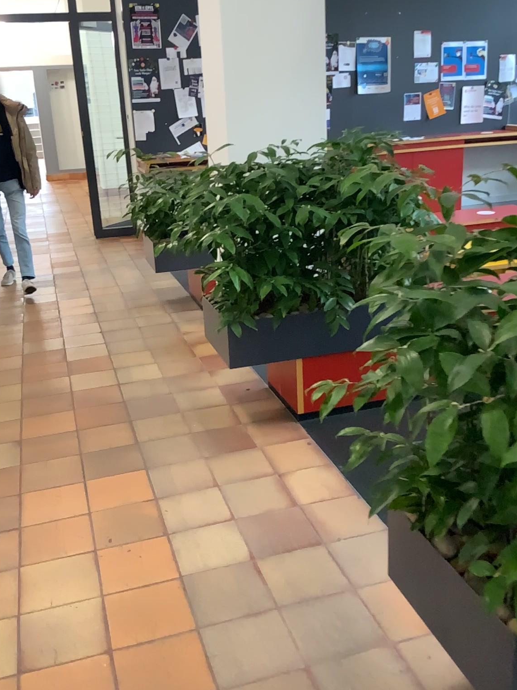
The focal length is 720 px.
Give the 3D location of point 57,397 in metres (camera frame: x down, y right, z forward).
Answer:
(0.28, -1.06, 3.79)

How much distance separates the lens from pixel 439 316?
1.31m

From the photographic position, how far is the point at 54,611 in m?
2.23

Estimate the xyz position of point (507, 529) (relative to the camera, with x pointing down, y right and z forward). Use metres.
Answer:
(0.35, 0.47, 1.37)

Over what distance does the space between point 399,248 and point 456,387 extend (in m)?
0.33

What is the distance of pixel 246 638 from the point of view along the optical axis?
208 centimetres

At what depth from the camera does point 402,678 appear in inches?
75.5

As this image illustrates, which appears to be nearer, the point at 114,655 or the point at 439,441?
the point at 439,441

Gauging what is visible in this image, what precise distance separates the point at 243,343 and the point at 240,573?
1.21 m

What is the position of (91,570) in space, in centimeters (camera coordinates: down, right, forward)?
(74, -55, 241)

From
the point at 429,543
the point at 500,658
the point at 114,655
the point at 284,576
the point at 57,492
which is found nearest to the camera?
the point at 500,658

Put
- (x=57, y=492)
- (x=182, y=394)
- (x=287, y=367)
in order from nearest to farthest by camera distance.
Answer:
(x=57, y=492), (x=287, y=367), (x=182, y=394)

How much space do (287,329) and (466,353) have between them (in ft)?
6.53

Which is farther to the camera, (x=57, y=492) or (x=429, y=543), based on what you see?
(x=57, y=492)

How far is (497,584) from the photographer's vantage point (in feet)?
4.24

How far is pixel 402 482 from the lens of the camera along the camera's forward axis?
1610 millimetres

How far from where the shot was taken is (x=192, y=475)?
9.77ft

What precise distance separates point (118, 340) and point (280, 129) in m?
1.67

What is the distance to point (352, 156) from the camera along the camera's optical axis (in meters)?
3.26

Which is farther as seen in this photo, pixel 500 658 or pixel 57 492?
pixel 57 492

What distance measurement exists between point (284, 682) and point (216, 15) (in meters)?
3.16

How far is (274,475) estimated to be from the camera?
116 inches

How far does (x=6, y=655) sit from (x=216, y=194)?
1956mm
